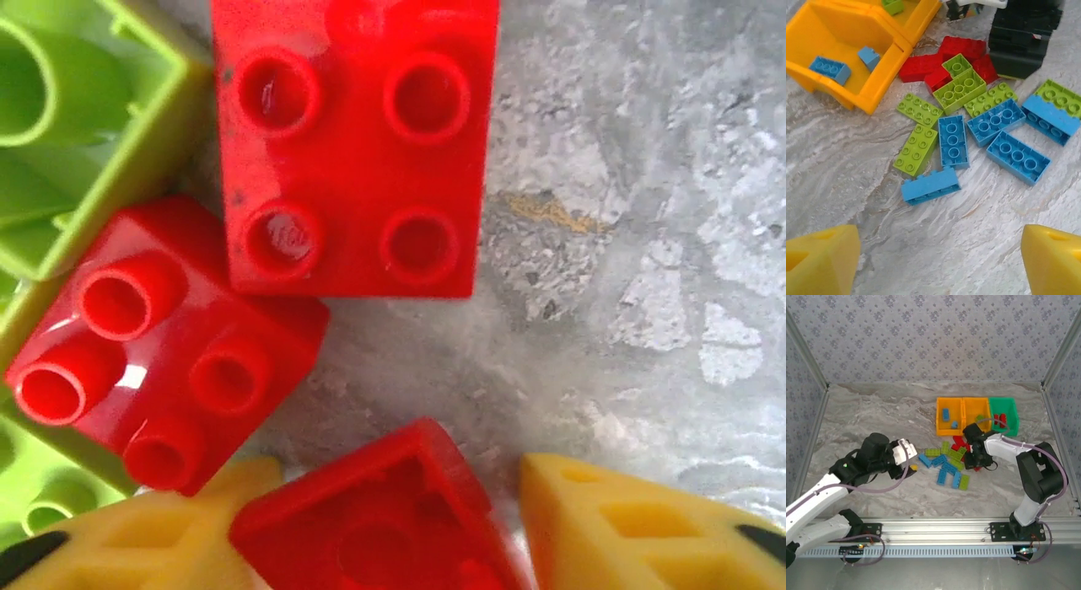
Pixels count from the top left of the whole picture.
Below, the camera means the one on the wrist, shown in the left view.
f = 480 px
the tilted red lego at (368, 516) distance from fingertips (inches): 1
